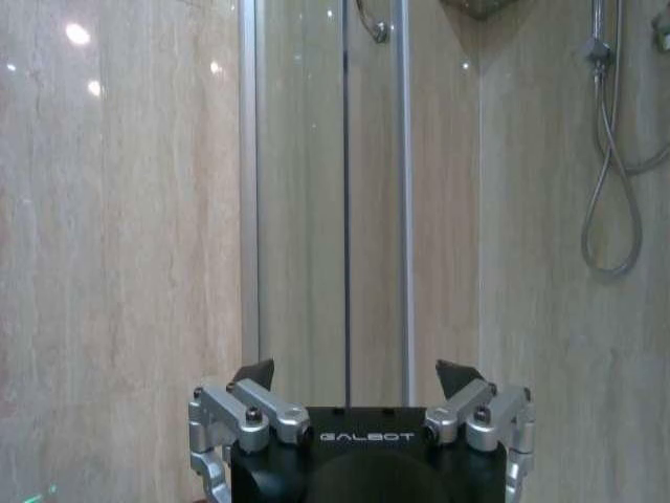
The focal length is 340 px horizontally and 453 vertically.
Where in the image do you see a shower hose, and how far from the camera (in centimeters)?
(605, 158), 89.5 centimeters

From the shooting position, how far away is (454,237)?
3.803 ft

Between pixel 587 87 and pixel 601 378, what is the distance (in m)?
0.597

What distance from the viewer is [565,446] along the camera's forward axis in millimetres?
973

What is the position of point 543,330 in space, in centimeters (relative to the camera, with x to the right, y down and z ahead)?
(62.5, 16.8, 102.8)

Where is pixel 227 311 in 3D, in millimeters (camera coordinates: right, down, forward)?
(-247, 92, 763)

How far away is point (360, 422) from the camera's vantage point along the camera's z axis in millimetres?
145

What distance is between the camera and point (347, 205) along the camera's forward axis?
468 millimetres

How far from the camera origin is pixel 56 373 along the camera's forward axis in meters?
0.609

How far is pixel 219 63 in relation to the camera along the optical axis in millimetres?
744

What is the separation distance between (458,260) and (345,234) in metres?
0.808

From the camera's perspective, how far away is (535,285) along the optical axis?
1.050 metres

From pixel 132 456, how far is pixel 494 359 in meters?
1.059

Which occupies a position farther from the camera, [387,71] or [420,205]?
[420,205]

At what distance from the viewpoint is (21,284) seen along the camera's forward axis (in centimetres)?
58.3

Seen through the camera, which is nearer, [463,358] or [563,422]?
[563,422]

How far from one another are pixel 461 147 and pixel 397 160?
0.839 meters

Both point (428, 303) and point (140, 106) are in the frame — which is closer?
point (140, 106)
